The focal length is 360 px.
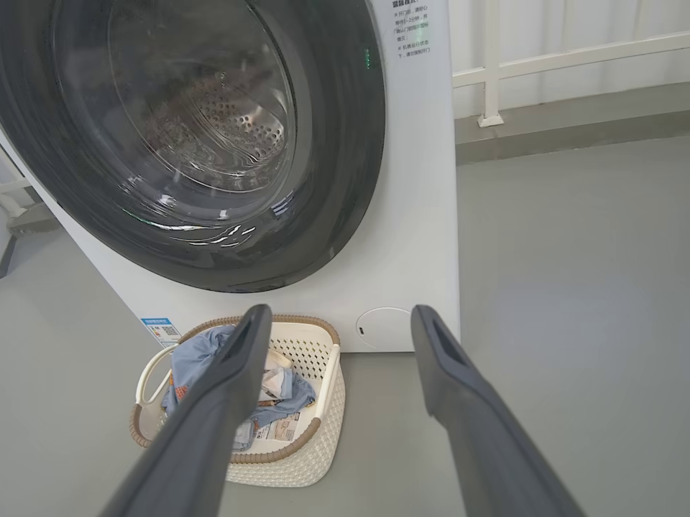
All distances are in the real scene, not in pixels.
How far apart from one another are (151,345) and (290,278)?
1.652 ft

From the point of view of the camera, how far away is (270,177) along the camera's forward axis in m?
0.45

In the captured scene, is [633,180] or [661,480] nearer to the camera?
[661,480]

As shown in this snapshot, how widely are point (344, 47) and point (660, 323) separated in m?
0.61

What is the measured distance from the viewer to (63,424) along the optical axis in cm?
64.2

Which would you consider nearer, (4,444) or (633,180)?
(4,444)

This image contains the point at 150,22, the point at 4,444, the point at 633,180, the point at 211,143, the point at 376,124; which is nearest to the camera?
the point at 376,124

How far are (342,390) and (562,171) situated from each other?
0.83 m

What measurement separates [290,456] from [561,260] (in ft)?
2.00

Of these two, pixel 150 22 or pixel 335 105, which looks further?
pixel 150 22

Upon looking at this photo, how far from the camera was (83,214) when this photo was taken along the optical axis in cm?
46.4

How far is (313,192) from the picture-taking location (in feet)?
1.26

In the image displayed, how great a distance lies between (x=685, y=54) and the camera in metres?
1.01

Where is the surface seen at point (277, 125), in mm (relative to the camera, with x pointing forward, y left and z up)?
(418, 82, 160)

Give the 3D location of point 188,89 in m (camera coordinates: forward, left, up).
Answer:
(0.411, 0.188, 0.204)

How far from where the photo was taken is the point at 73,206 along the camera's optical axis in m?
0.46

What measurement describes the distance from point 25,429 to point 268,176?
0.73m

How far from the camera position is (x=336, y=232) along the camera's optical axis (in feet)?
1.29

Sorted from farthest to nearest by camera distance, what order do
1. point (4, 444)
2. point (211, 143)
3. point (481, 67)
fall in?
1. point (481, 67)
2. point (4, 444)
3. point (211, 143)

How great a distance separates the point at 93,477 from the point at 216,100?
0.62m

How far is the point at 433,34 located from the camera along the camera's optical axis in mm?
305

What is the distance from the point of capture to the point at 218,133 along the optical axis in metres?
0.45

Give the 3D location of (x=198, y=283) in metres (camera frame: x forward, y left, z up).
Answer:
(0.501, 0.212, -0.036)
